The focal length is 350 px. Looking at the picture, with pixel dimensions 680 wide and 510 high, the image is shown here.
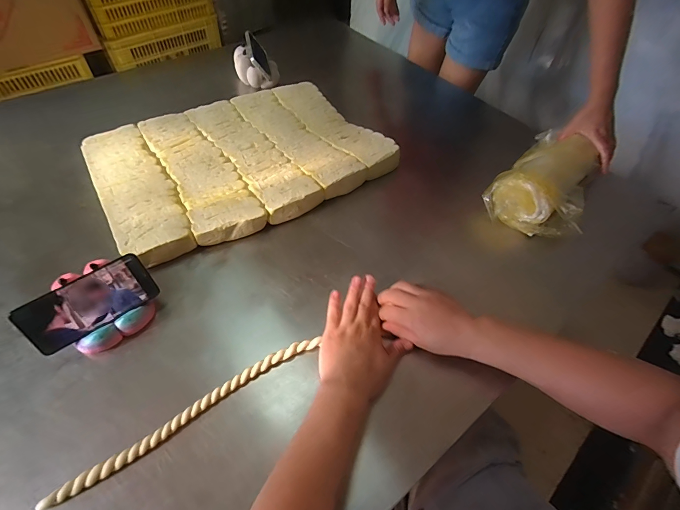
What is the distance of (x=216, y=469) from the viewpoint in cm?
42.4

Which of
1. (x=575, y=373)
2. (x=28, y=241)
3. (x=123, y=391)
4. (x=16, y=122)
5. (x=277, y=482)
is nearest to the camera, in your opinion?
(x=277, y=482)

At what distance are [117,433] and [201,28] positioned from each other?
85.55 inches

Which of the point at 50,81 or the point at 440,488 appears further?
the point at 50,81

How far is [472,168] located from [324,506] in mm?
953

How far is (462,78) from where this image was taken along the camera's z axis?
107.4cm

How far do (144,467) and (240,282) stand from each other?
0.282 metres

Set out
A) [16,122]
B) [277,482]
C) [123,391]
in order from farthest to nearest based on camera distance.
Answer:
[16,122] > [123,391] > [277,482]

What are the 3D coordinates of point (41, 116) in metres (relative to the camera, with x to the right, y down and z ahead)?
(-0.758, -0.351, 0.879)

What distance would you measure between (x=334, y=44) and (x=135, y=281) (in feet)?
3.865

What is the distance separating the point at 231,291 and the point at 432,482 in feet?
1.449

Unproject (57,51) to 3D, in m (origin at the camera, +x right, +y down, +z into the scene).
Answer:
(-1.331, -0.959, 1.636)

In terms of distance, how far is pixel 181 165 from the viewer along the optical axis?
687 millimetres

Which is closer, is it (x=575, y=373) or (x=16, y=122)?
(x=575, y=373)

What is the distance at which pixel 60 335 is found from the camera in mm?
476

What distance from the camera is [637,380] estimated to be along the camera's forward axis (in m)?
0.379

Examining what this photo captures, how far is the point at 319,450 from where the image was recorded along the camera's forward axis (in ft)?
1.186

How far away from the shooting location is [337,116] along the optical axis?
2.737ft

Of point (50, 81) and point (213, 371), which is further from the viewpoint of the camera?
point (50, 81)

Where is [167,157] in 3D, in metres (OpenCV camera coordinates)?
(-0.346, -0.196, 0.697)

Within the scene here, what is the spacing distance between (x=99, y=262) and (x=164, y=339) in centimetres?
14.6

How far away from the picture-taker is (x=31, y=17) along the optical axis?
1496mm

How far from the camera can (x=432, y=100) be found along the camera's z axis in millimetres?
1075
